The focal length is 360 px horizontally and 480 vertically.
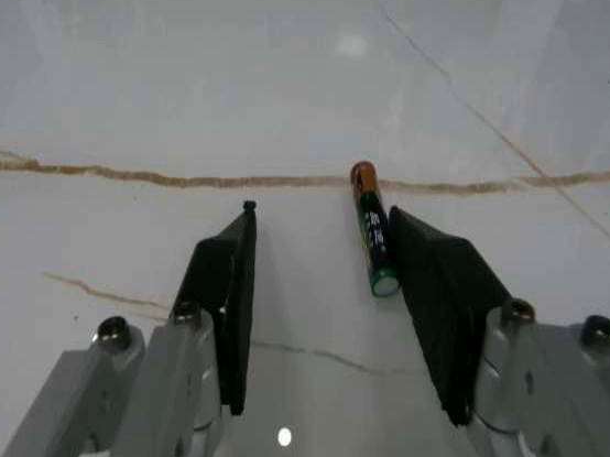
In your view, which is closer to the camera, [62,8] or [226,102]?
[226,102]

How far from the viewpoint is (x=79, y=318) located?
0.357 feet

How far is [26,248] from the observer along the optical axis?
4.88 inches

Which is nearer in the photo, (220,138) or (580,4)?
(220,138)

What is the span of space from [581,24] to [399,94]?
0.127 metres

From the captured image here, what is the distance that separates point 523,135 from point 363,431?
12.3cm

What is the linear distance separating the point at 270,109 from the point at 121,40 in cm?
11.3

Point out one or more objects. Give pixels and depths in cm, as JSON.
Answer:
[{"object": "small battery", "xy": [376, 231], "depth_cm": 12.1}]

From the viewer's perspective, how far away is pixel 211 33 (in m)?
0.214

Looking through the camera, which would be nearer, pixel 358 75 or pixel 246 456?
pixel 246 456

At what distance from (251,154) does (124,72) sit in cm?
9.5

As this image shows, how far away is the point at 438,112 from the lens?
0.551ft

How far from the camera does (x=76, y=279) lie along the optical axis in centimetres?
11.7

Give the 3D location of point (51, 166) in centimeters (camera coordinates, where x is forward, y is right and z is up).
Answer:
(14.9, -11.1, 2.0)

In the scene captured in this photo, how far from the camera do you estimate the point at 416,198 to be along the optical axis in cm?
13.8

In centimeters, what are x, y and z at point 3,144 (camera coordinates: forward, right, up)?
(15.7, -14.1, 2.9)

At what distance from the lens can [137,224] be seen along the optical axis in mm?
130

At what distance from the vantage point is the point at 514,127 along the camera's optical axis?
0.162 metres
